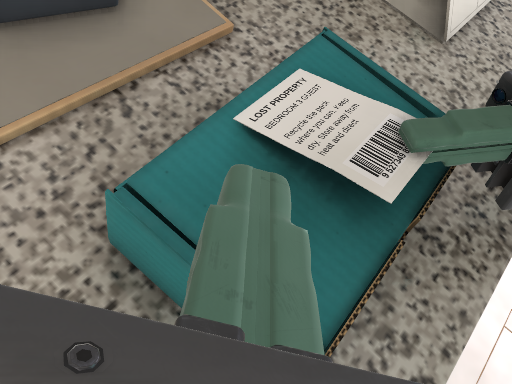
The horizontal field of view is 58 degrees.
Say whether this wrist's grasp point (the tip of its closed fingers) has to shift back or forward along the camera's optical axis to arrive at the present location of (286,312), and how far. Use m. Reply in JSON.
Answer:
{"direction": "back", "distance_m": 0.061}

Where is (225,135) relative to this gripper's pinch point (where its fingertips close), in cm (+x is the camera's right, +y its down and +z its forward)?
(-1.8, -3.7, 13.7)

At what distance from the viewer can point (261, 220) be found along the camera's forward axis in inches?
4.76

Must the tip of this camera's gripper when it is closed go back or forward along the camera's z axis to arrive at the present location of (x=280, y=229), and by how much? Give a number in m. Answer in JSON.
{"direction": "back", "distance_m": 0.035}

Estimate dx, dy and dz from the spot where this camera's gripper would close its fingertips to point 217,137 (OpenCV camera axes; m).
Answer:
(-0.023, -0.035, 0.134)

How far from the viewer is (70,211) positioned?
12.20 inches

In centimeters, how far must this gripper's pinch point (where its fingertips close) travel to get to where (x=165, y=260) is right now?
12.0

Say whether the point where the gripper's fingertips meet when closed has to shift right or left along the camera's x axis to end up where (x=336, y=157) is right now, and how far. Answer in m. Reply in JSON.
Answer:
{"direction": "right", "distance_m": 0.049}

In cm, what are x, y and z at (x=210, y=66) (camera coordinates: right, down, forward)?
(-4.1, -11.3, 41.3)

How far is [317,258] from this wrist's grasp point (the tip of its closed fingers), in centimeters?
12.2

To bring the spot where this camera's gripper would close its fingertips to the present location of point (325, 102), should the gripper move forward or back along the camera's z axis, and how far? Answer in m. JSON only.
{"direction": "forward", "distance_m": 0.157}

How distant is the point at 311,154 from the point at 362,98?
0.229 feet

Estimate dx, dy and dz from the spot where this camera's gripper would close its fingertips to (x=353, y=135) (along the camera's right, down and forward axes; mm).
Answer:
(62, -36, 132)

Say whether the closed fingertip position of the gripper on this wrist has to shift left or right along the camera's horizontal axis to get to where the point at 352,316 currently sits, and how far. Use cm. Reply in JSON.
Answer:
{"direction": "right", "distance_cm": 5.3}

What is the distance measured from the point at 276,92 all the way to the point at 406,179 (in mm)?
109

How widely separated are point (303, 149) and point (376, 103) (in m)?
0.070

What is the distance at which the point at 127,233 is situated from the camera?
10.56 inches

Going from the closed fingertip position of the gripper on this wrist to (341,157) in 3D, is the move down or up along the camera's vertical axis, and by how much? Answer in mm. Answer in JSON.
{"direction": "up", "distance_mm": 21}

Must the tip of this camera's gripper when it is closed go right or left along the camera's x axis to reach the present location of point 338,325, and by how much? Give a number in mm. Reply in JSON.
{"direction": "right", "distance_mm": 46}

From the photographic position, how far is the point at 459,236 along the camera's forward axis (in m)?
0.381
